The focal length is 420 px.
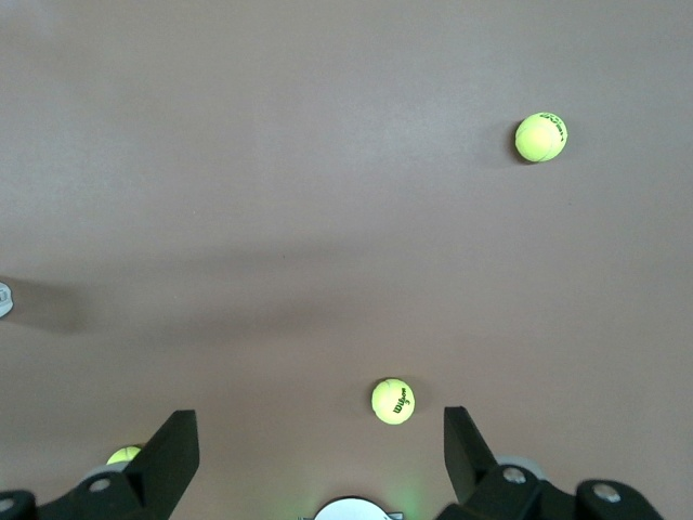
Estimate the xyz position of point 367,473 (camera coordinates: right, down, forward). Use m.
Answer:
(0.032, 0.374, 0.735)

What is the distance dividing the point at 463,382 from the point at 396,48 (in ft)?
1.74

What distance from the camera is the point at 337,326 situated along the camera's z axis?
26.81 inches

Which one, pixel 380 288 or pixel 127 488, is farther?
pixel 380 288

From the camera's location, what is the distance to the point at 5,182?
0.64 metres

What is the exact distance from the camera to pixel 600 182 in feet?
2.06

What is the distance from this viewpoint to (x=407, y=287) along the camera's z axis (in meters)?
0.67

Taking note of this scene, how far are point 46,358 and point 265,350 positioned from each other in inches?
14.77

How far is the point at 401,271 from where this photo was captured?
0.66 m

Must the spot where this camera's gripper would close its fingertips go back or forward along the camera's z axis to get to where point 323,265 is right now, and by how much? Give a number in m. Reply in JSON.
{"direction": "forward", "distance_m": 0.497}

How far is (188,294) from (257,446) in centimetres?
29.3

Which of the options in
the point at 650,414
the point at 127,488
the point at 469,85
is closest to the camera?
the point at 127,488

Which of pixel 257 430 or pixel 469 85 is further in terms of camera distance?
pixel 257 430

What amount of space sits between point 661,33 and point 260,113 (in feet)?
1.90

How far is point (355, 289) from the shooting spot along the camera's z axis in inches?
26.30

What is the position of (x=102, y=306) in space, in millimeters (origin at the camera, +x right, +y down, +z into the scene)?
(-404, 73, 681)

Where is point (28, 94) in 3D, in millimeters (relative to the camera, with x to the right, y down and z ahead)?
(-475, -248, 616)

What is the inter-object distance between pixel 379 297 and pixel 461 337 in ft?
0.49

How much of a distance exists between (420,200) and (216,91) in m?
0.34

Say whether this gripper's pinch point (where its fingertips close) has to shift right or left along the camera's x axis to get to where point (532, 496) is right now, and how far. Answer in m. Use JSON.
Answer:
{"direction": "right", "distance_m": 0.054}

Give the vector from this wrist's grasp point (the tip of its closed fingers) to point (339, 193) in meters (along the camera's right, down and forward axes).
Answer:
(-0.004, -0.163, 0.474)

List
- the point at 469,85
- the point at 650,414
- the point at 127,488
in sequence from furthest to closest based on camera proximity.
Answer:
the point at 650,414, the point at 469,85, the point at 127,488

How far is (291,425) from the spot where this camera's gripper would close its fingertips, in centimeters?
60.4

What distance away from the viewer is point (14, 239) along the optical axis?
65.9 cm

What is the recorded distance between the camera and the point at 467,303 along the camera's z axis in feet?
2.19

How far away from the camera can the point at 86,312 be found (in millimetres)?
684

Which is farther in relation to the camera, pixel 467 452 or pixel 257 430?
pixel 257 430
